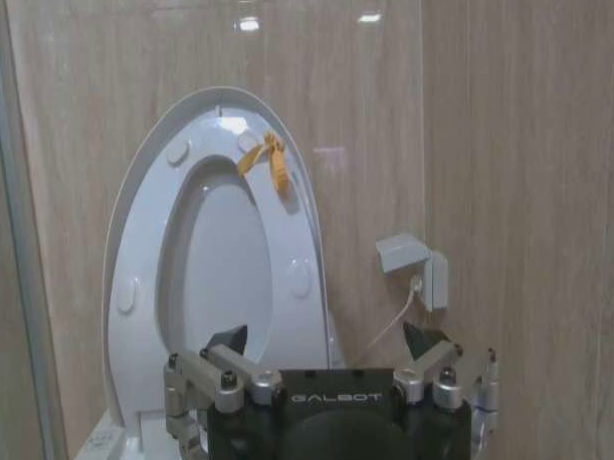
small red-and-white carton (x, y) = Small red-and-white carton not visible.
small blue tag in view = No.
